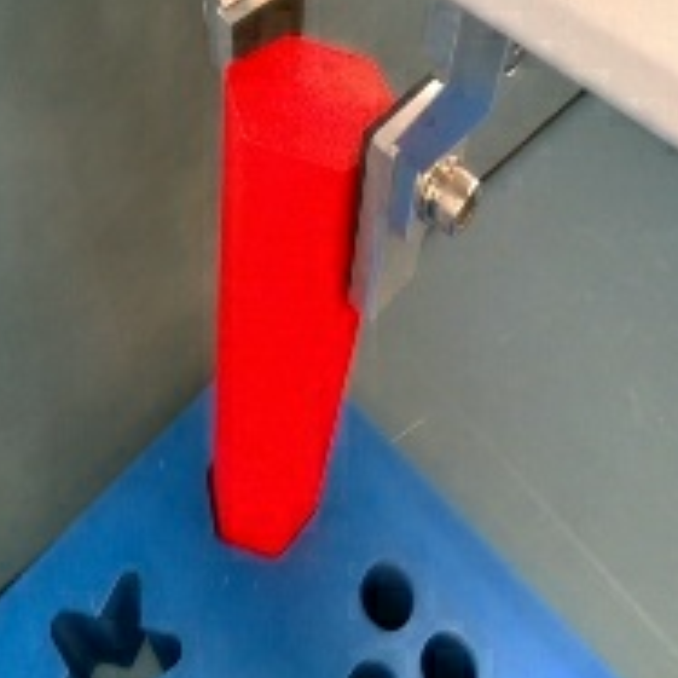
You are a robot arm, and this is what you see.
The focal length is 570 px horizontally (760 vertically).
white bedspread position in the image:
not in this picture
pixel of the blue board:
(226, 647)
